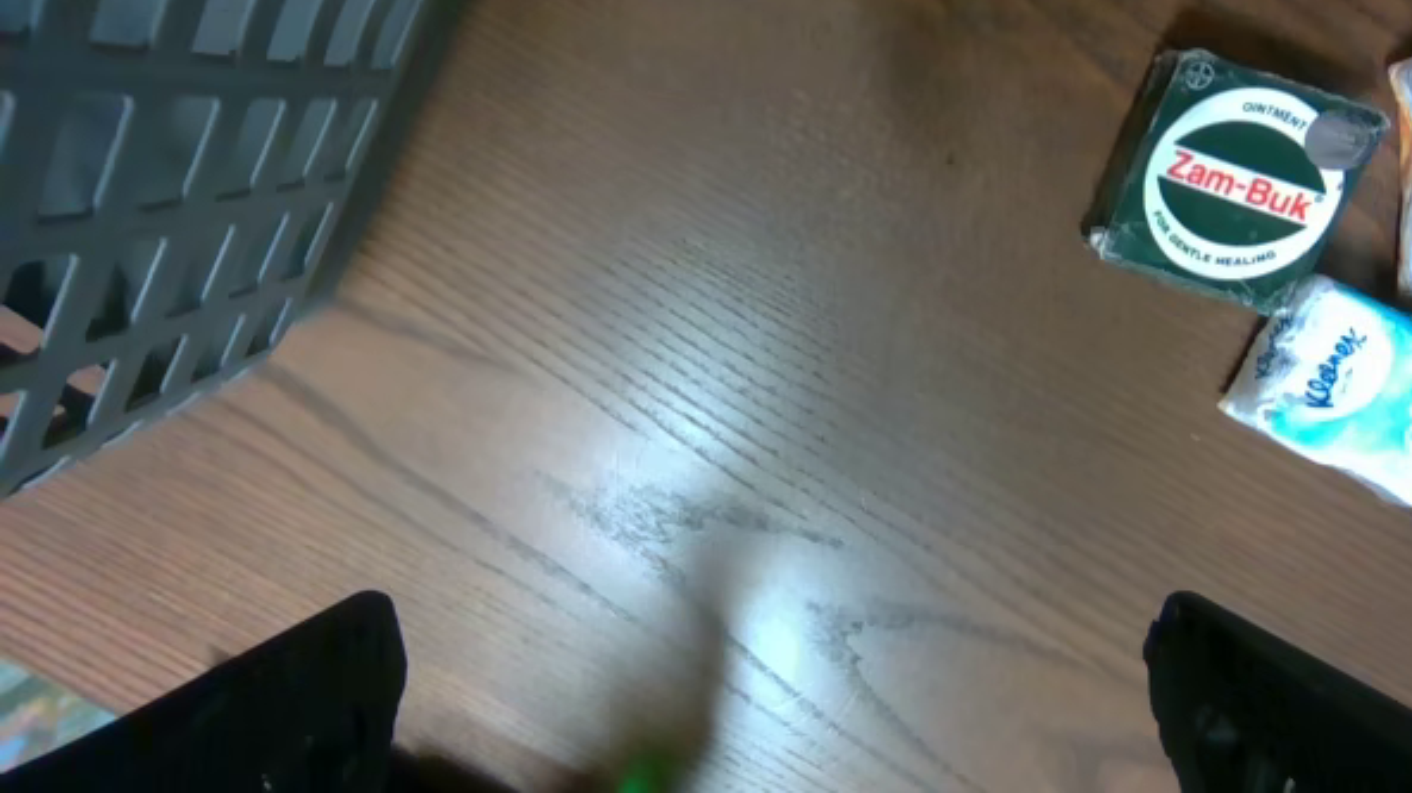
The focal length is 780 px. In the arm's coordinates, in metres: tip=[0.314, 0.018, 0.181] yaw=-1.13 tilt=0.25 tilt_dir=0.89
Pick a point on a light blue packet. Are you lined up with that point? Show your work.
Light blue packet: pixel (1377, 391)
Spot straight below the gripper: (822, 336)
Error right in the image ~ 0.170 m
Error up in the image ~ -0.005 m
Image right, in the arm's axes = (cos(yaw), sin(yaw)) = (cos(-1.13), sin(-1.13)) = (0.427, -0.904)
Image up, in the arm's axes = (-sin(yaw), cos(yaw)) = (0.904, 0.427)
Move = error right * image right + error up * image up = 0.170 * (0.427, -0.904) + (-0.005) * (0.904, 0.427) = (0.068, -0.156) m
New position = tip + move = (0.314, 0.018) + (0.068, -0.156) = (0.382, -0.138) m
Distance to move = sqrt(0.068**2 + (-0.156)**2) = 0.170 m
Lined up (within 0.02 m)? 0.170 >= 0.02, so no
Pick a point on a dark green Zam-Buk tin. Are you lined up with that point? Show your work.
Dark green Zam-Buk tin: pixel (1246, 148)
Spot straight below the gripper: (822, 336)
Error right in the image ~ 0.124 m
Error up in the image ~ 0.066 m
Image right, in the arm's axes = (cos(yaw), sin(yaw)) = (cos(-1.13), sin(-1.13)) = (0.427, -0.904)
Image up, in the arm's axes = (-sin(yaw), cos(yaw)) = (0.904, 0.427)
Move = error right * image right + error up * image up = 0.124 * (0.427, -0.904) + 0.066 * (0.904, 0.427) = (0.113, -0.084) m
New position = tip + move = (0.314, 0.018) + (0.113, -0.084) = (0.427, -0.066) m
Distance to move = sqrt(0.113**2 + (-0.084)**2) = 0.141 m
Lined up (within 0.02 m)? 0.141 >= 0.02, so no
